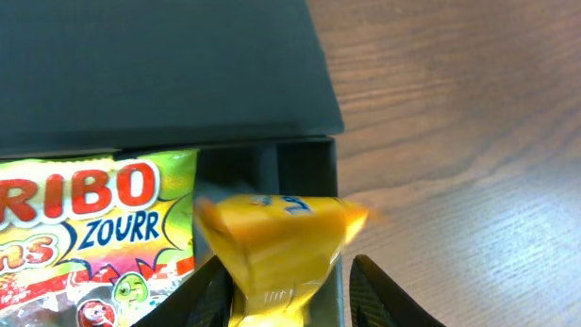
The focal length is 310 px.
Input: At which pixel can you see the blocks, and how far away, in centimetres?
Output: No blocks in view, so I can't say.
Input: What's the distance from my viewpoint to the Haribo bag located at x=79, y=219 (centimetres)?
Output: 14.5 cm
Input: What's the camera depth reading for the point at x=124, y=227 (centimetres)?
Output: 15.3 cm
